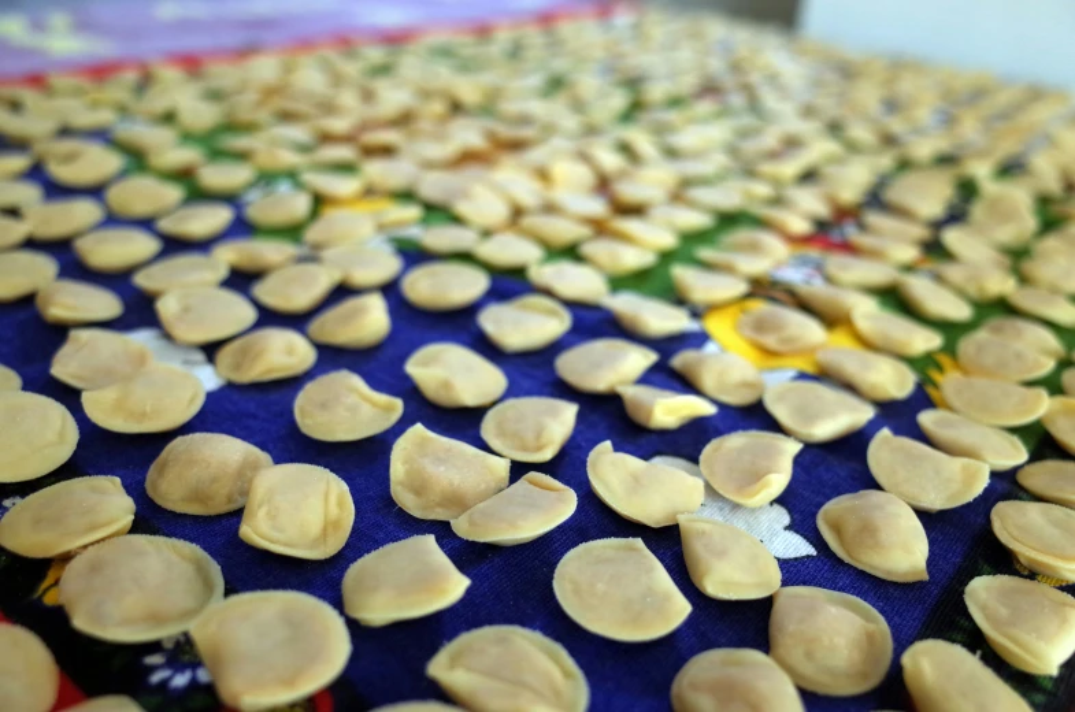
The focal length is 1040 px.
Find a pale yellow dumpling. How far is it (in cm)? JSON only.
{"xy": [138, 588], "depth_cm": 27.9}
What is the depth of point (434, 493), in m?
0.326
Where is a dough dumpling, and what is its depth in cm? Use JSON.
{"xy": [619, 590], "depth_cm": 29.4}
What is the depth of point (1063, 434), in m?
0.371
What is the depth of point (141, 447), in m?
0.343
